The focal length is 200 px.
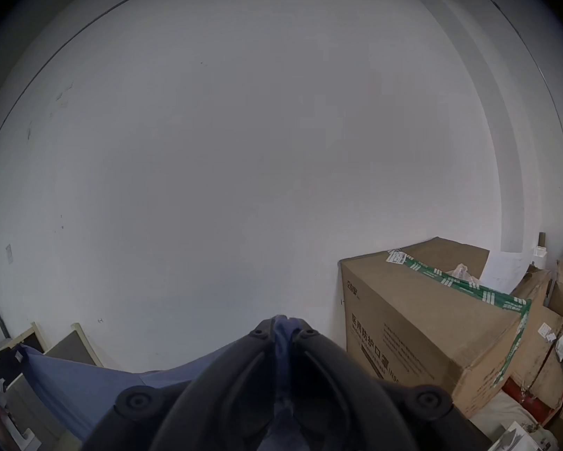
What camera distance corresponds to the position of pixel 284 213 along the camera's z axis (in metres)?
0.719

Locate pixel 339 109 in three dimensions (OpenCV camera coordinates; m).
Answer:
(0.230, -0.469, 0.693)

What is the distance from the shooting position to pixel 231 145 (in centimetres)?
67.8

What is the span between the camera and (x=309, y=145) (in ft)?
2.297

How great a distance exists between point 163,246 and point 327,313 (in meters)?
0.734

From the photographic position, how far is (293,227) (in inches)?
28.62

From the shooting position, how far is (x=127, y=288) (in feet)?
2.263

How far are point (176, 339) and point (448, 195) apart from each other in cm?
151.1

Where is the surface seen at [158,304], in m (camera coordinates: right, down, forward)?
(-0.539, 0.333, 0.709)

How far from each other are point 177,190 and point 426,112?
3.925 ft

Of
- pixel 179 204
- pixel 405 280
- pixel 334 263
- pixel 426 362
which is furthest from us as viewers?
pixel 334 263

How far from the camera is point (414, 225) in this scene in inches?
30.32

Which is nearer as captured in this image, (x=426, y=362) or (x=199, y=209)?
(x=426, y=362)

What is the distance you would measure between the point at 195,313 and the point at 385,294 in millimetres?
717

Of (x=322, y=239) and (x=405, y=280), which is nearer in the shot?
(x=405, y=280)

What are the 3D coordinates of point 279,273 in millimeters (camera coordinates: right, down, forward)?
(-7, 182, 740)

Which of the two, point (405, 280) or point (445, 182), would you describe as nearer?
point (405, 280)

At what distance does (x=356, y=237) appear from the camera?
2.465 feet

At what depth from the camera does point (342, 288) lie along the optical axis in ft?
2.529

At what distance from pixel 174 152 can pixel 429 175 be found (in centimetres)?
110.7

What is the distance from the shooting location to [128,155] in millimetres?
640

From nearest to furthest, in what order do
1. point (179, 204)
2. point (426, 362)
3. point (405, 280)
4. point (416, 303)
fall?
point (426, 362)
point (416, 303)
point (405, 280)
point (179, 204)

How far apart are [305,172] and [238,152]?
25.5 centimetres
